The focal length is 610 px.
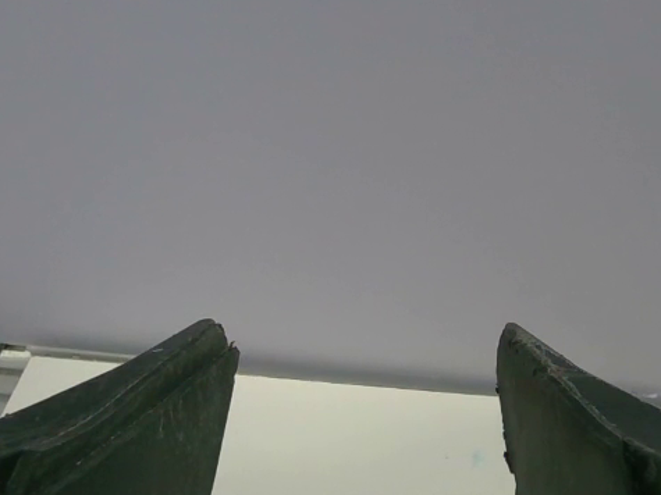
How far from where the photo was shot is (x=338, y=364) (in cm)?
61.9

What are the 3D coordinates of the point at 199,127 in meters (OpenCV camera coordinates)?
(-0.096, -0.089, 0.462)

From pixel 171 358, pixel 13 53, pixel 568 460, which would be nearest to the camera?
pixel 568 460

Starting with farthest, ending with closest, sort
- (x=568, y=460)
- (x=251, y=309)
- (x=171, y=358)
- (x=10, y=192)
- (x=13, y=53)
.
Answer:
1. (x=251, y=309)
2. (x=10, y=192)
3. (x=13, y=53)
4. (x=171, y=358)
5. (x=568, y=460)

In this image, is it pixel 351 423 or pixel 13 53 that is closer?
pixel 13 53

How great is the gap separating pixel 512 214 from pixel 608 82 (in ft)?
0.417

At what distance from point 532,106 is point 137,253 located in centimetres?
35.0

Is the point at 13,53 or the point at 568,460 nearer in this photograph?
the point at 568,460

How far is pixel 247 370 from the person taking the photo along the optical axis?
0.632 m

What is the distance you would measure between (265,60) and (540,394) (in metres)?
0.371

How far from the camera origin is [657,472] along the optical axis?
0.057 m

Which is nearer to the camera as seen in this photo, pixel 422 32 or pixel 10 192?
pixel 422 32

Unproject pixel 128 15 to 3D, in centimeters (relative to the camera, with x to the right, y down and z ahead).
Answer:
(-13.2, -15.2, 41.3)

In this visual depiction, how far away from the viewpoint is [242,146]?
470 millimetres

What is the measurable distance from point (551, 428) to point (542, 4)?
369 mm

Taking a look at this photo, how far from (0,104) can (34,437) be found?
0.447 m

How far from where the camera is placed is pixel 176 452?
111 mm

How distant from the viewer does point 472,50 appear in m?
0.414

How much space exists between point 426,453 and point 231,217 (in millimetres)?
286

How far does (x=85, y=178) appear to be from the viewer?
49.5 cm

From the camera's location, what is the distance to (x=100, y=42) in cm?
42.6

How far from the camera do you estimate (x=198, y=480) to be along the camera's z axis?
12.3 centimetres

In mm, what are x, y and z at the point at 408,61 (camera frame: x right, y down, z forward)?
(55, -129, 421)
